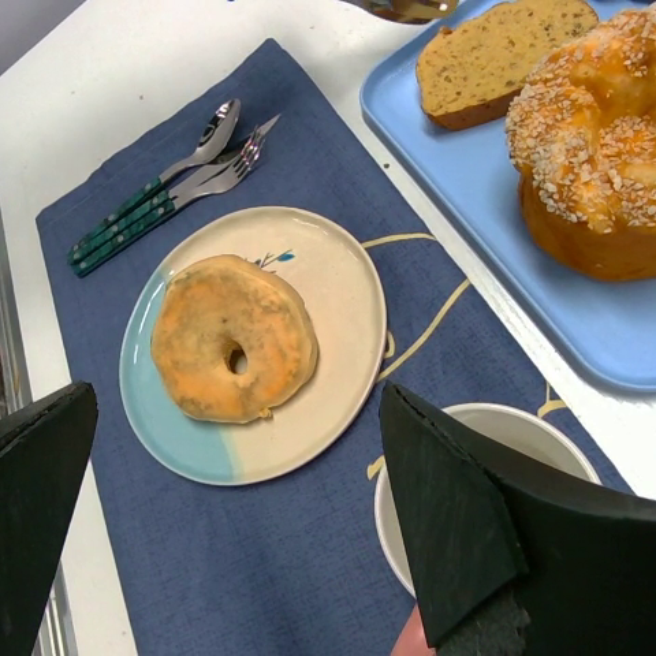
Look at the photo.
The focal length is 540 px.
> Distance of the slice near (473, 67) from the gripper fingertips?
326 millimeters.
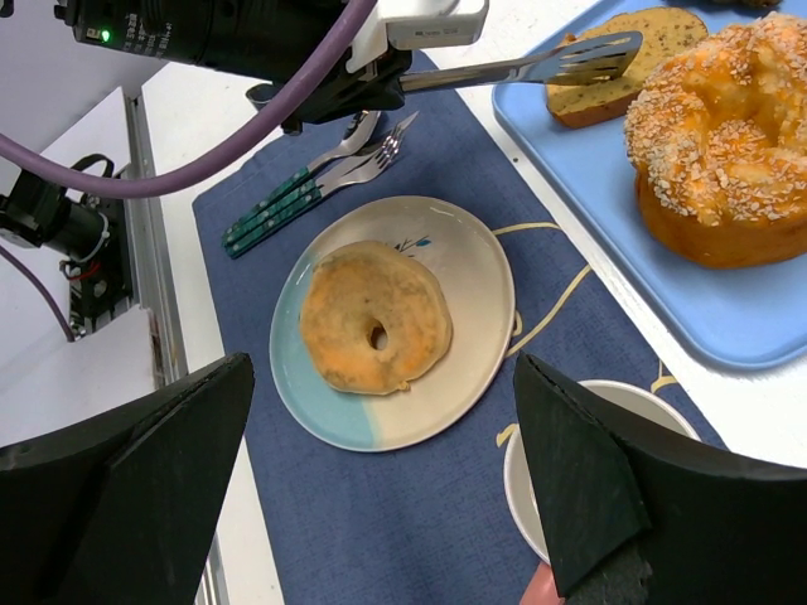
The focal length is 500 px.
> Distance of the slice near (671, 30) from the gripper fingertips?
351 millimeters.
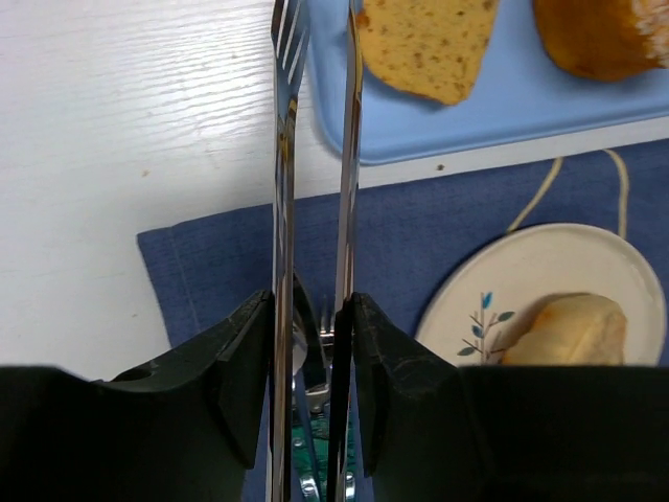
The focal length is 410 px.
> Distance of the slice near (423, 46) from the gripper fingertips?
159 millimeters.
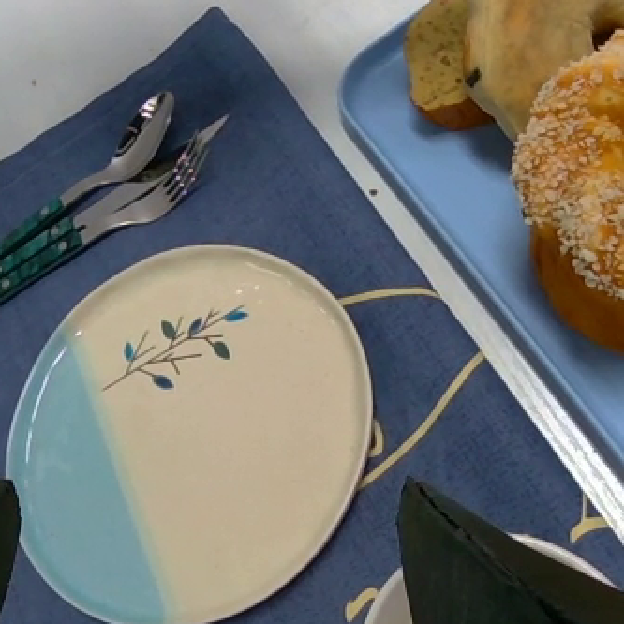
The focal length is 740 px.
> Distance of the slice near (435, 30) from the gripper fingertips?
339 millimeters.
